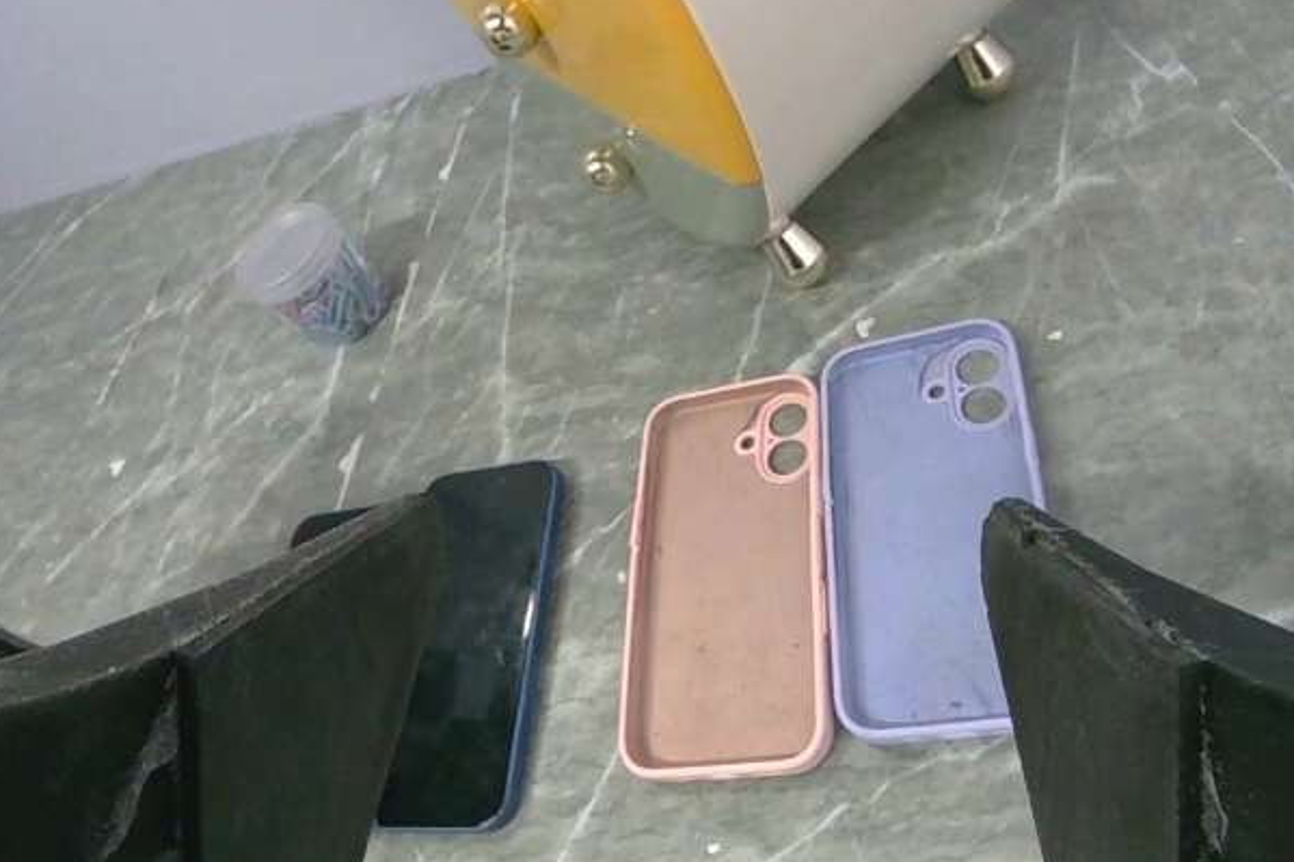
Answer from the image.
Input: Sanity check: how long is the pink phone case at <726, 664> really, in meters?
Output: Roughly 0.153 m.
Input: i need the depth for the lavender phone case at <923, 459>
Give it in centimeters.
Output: Somewhere near 34.5 cm.
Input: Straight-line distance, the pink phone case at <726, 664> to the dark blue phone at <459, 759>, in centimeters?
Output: I'd say 10.8 cm.
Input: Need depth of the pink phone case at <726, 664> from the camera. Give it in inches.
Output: The camera is 13.1 in from the pink phone case at <726, 664>.
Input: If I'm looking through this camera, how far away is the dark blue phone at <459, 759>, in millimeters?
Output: I'd say 346 mm.
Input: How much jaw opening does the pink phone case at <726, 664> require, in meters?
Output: About 0.075 m, judging by the image.
